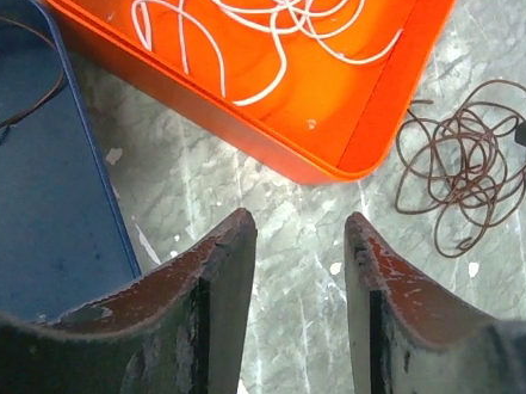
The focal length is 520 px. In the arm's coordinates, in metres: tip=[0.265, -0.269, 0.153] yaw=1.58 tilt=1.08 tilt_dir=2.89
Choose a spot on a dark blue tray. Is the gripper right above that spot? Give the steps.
Dark blue tray: pixel (2, 197)
Where the gripper would land: (192, 222)
Error right in the picture ~ -0.090 m
Error up in the picture ~ 0.011 m
Picture right, in the arm's axes = (cos(yaw), sin(yaw)) = (cos(1.58), sin(1.58)) = (-0.009, 1.000)
Picture up, in the arm's axes = (-sin(yaw), cos(yaw)) = (-1.000, -0.009)
Move = error right * picture right + error up * picture up = -0.090 * (-0.009, 1.000) + 0.011 * (-1.000, -0.009) = (-0.010, -0.090) m
Target = tip + move = (0.265, -0.269) + (-0.010, -0.090) = (0.255, -0.359) m
Distance to move = sqrt((-0.010)**2 + (-0.090)**2) = 0.091 m
Lined up (within 0.02 m)? 0.091 >= 0.02, so no
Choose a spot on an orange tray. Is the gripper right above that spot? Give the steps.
Orange tray: pixel (319, 129)
Where the gripper would land: (192, 222)
Error right in the picture ~ 0.072 m
Error up in the picture ~ 0.056 m
Picture right, in the arm's axes = (cos(yaw), sin(yaw)) = (cos(1.58), sin(1.58)) = (-0.009, 1.000)
Picture up, in the arm's axes = (-sin(yaw), cos(yaw)) = (-1.000, -0.009)
Move = error right * picture right + error up * picture up = 0.072 * (-0.009, 1.000) + 0.056 * (-1.000, -0.009) = (-0.057, 0.071) m
Target = tip + move = (0.265, -0.269) + (-0.057, 0.071) = (0.208, -0.198) m
Distance to move = sqrt((-0.057)**2 + 0.071**2) = 0.091 m
Lined up (within 0.02 m)? 0.091 >= 0.02, so no
